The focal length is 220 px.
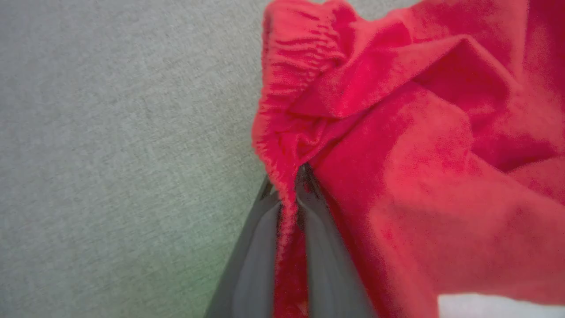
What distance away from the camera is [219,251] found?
10.1cm

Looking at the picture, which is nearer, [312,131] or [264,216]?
[264,216]

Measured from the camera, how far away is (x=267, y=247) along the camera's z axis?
0.064m

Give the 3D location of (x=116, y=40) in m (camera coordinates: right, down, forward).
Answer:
(-0.094, -0.063, 0.120)

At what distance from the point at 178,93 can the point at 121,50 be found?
46 mm

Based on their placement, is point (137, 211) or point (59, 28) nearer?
point (137, 211)

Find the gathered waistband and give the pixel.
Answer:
(286, 58)

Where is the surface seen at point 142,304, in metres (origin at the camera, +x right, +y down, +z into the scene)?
(-0.066, 0.074, 0.099)

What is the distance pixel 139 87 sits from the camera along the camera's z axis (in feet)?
0.374

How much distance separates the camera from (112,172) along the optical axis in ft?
0.353

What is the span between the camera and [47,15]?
0.421ft

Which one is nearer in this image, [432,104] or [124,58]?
[432,104]

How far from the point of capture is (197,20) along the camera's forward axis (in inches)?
4.68

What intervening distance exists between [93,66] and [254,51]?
0.300 ft

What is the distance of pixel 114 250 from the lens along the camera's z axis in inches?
4.04

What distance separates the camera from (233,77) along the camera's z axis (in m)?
0.112

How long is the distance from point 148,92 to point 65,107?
5.0cm

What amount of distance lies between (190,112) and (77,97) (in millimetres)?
67
